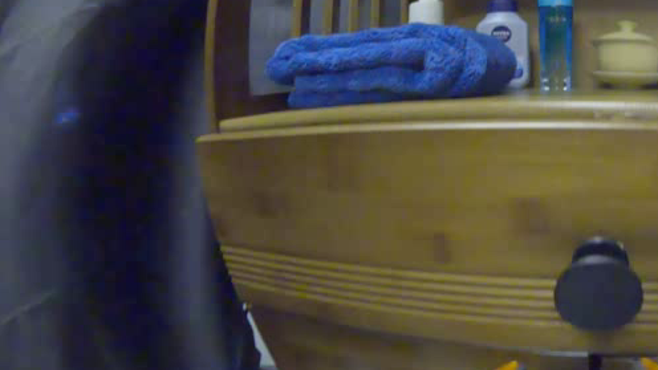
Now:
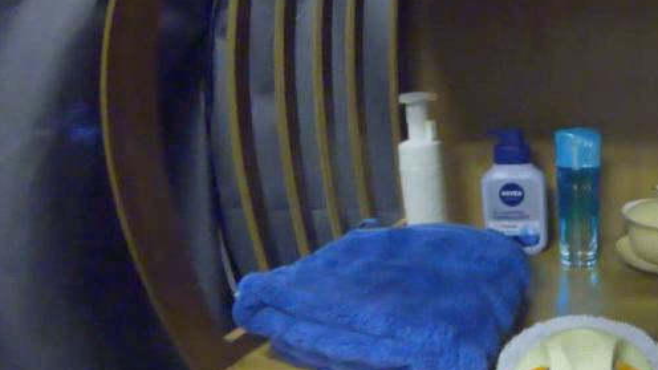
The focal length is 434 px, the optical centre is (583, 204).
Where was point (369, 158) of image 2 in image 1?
[384, 17]
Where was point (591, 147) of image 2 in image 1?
out of view
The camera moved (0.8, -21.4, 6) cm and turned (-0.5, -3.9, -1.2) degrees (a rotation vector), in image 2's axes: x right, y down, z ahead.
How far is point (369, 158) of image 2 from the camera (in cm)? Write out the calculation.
Match in image 1: (384, 17)
Lens distortion: too large to triangulate
Estimated depth: about 39.1 cm
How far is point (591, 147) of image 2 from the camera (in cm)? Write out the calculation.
Match in image 1: out of view, so can't triangulate
Estimated depth: about 35.9 cm
